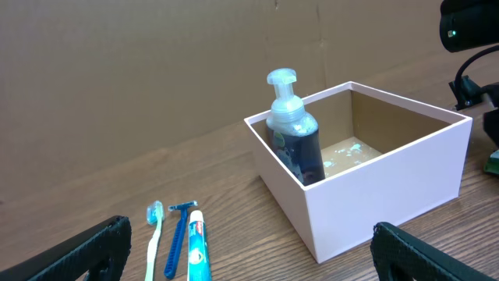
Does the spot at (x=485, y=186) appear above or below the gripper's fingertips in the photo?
above
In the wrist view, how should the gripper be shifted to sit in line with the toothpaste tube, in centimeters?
left: 6.1 centimeters; down: 16.7 centimeters
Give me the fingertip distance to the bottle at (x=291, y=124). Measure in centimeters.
20.9 centimeters
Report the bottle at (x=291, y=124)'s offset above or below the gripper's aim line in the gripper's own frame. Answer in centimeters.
down: 3.9 centimeters
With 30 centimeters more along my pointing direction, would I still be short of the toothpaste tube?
no
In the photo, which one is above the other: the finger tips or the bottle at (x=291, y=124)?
the bottle at (x=291, y=124)
